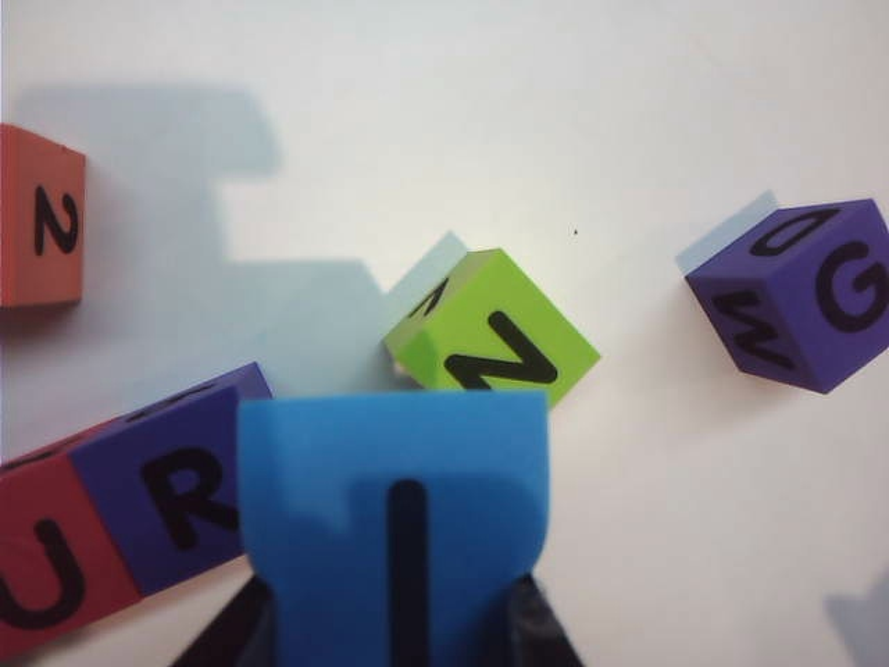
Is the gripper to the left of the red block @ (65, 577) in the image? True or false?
false

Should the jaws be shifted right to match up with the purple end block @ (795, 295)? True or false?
true

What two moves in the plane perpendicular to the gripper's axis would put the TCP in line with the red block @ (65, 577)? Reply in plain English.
The in-plane displacement from the gripper axis to the red block @ (65, 577) amounts to 10.6 cm to the left and 7.3 cm down.

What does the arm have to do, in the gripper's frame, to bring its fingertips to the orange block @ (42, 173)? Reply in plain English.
The displacement from the fingertips to the orange block @ (42, 173) in the end-effector frame is 11.6 cm to the left, 3.0 cm up and 12.4 cm forward.

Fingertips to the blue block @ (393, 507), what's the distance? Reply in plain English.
The gap from the gripper tips to the blue block @ (393, 507) is around 1.2 cm.

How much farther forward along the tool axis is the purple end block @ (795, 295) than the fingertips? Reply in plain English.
Along the tool axis, the purple end block @ (795, 295) sits beyond the tool tip by 13.6 cm.

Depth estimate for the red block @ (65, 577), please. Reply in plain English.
The z-distance from the camera to the red block @ (65, 577) is 18.6 cm.

